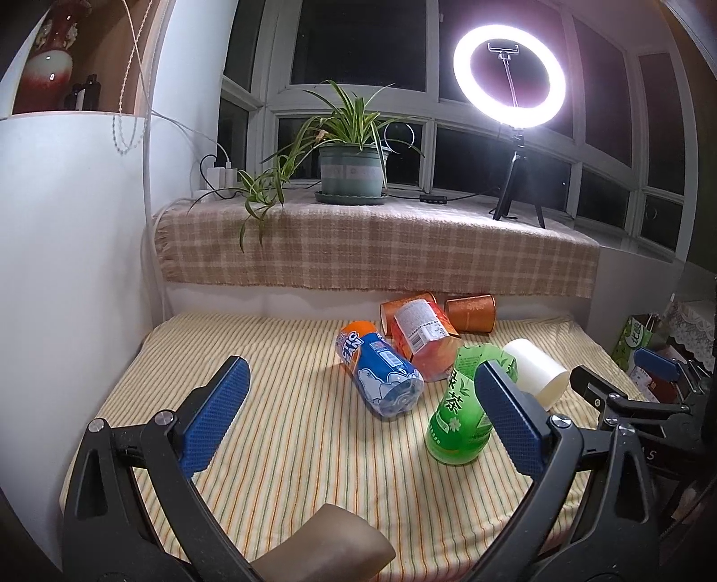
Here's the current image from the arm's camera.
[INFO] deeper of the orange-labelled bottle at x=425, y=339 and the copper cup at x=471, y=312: The copper cup
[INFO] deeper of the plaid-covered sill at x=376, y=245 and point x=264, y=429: The plaid-covered sill at x=376, y=245
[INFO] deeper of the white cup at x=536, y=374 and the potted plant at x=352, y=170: The potted plant
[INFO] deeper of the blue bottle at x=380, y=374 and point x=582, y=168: Point x=582, y=168
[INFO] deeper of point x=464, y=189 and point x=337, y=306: Point x=464, y=189
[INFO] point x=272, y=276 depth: 45.7cm
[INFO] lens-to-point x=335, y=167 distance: 49.0cm
